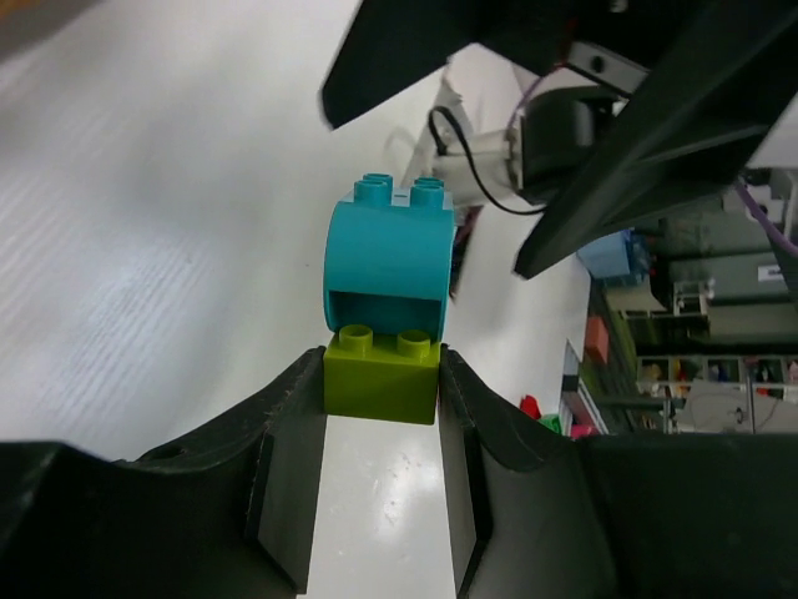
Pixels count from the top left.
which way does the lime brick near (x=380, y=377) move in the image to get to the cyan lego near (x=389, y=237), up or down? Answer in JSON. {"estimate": "up"}
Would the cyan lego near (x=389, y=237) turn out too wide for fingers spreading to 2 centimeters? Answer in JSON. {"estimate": true}
